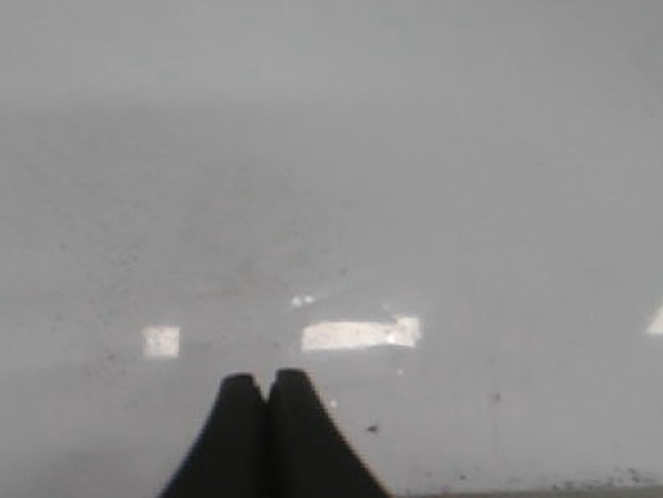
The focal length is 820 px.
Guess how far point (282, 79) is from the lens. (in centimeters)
15.8

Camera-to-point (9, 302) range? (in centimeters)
15.3

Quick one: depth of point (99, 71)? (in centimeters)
15.4

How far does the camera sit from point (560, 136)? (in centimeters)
16.4

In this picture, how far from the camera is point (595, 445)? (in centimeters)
15.8

